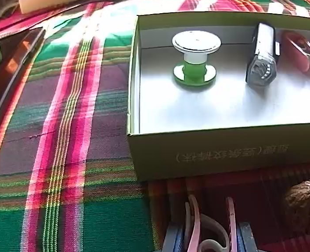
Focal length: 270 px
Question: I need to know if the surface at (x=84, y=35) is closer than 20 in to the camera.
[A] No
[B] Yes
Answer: B

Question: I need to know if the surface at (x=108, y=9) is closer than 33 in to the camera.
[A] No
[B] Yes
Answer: B

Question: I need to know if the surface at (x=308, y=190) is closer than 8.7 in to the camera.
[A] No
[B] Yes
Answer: B

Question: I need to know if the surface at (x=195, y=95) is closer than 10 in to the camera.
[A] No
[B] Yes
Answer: B

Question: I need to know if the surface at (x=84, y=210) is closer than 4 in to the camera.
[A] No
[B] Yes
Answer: A

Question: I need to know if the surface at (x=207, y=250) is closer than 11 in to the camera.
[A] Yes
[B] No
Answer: A

